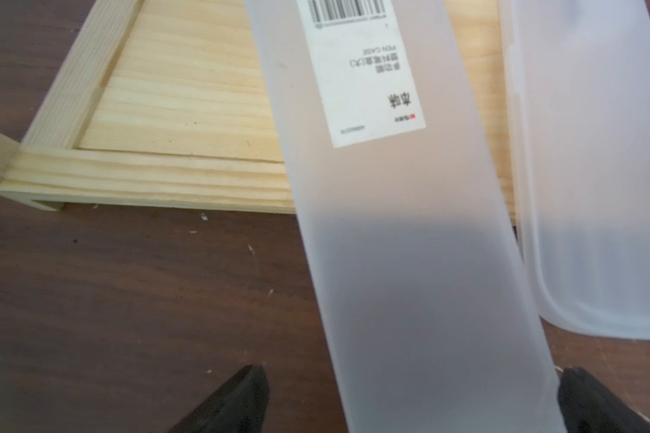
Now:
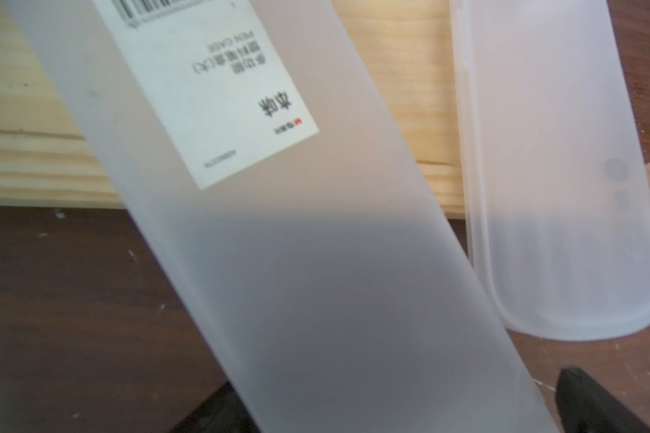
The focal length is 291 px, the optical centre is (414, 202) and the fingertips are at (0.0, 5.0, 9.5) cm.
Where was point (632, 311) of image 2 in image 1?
out of view
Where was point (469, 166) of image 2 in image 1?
[521, 176]
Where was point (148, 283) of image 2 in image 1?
[261, 272]
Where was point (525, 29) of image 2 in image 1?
[572, 57]
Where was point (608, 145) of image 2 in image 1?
out of view
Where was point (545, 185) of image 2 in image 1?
[593, 194]
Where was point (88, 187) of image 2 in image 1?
[233, 194]
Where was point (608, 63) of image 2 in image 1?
out of view
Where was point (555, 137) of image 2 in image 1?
[602, 151]
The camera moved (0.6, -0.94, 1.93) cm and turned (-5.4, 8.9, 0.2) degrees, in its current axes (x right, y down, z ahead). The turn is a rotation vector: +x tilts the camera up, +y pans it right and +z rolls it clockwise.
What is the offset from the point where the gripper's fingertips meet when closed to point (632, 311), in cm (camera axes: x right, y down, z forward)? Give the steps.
In image 1: out of view, so can't triangulate
Depth ≈ 10.7 cm
Right of the camera ≈ 8.0 cm
Down from the camera ≈ 3.7 cm
Offset = (right, down, depth) - fingertips = (8.0, 3.7, 10.7) - (0.0, 5.0, 9.5) = (8.0, -1.3, 1.2) cm
Between the fingers? no
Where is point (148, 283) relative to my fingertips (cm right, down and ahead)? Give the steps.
In image 1: (261, 272)
Lens distortion: small
Corrected for the turn = (261, 272) rotated by (5.4, -8.9, -0.2) degrees = (202, 250)
Disparity in x = 202 - 148 = 54 px
Pixels from centre = 202 - 414 = -212 px
Depth = (focal length · move right - pixels from centre · move ahead) / disparity = (291 · 0.6 - (-212) · 1.93) / 54 = (174.6 - (-409.16)) / 54 = 583.76 / 54 = 10.8 cm
Right of the camera ≈ -9.9 cm
Down from the camera ≈ 2.8 cm
Offset = (right, down, depth) - fingertips = (-9.9, 2.8, 10.8) - (0.0, 5.0, 9.5) = (-9.9, -2.2, 1.3) cm
Between the fingers? no
